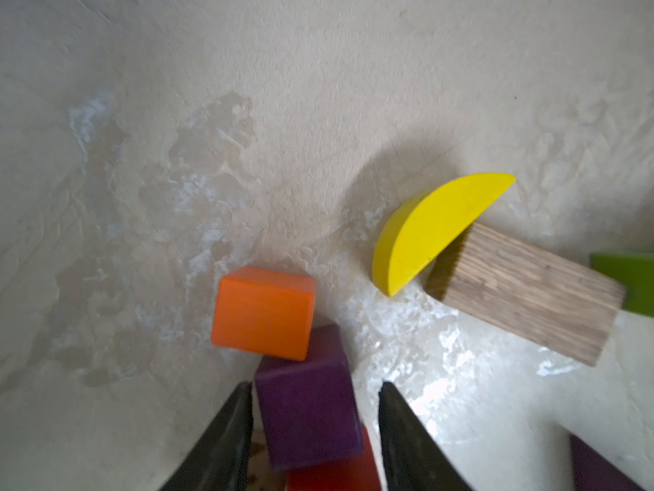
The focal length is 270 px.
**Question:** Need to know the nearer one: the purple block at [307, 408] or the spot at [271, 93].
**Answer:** The purple block at [307, 408].

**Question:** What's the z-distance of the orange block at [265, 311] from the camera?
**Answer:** 78mm.

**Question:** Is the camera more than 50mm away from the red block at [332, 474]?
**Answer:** Yep.

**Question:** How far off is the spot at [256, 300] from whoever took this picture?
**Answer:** 78mm.

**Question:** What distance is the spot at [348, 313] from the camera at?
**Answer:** 106mm.

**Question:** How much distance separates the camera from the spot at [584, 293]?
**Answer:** 93mm.

